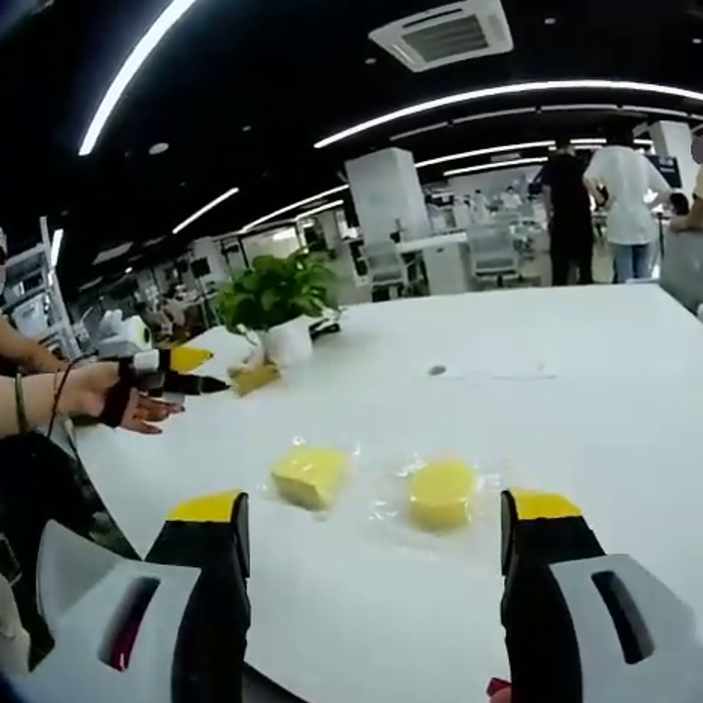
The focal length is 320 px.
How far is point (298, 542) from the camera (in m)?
0.34
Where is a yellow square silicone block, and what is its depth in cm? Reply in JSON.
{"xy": [307, 474], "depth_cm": 39.8}
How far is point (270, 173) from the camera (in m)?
4.41
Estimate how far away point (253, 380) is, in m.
0.80
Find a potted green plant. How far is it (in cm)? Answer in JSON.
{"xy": [271, 300], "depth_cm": 75.3}
